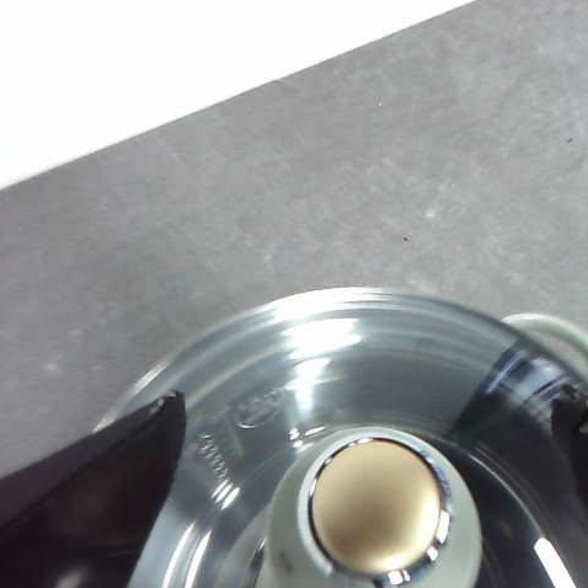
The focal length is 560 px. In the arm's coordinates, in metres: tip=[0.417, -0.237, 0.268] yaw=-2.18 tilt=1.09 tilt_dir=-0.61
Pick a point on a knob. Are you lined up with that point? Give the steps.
Knob: at (375, 507)
Going straight down, the gripper lands at: (380, 523)
Error right in the image: about -0.001 m
Error up in the image: about 0.004 m
Image right, in the arm's axes = (cos(yaw), sin(yaw)) = (cos(-2.18), sin(-2.18)) = (-0.572, -0.820)
Image up, in the arm's axes = (-sin(yaw), cos(yaw)) = (0.820, -0.572)
Move = error right * image right + error up * image up = -0.001 * (-0.572, -0.820) + 0.004 * (0.820, -0.572) = (0.004, -0.001) m
New position = tip + move = (0.417, -0.237) + (0.004, -0.001) = (0.421, -0.238) m
Distance to move = sqrt(0.004^2 + (-0.001)^2) = 0.004 m
Lined up (within 0.02 m)? 0.004 < 0.02, so yes
